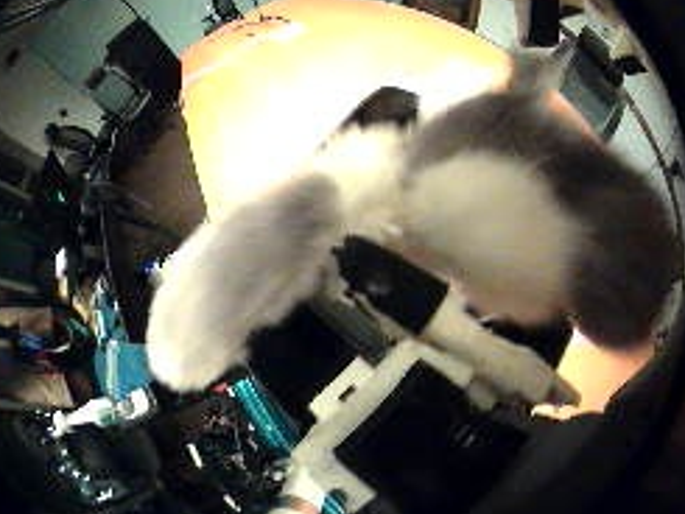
pixel (239, 127) z distance from camera ... 554 mm
pixel (227, 85) z distance from camera ... 626 mm
pixel (317, 85) z distance from camera ... 550 mm
pixel (264, 420) z distance from camera ... 421 mm
pixel (331, 367) z distance from camera ... 264 mm
pixel (127, 297) z distance from camera ... 418 mm
3D dist pixel (227, 85) to pixel (216, 124) ... 267 mm
pixel (216, 124) depth value ... 574 mm
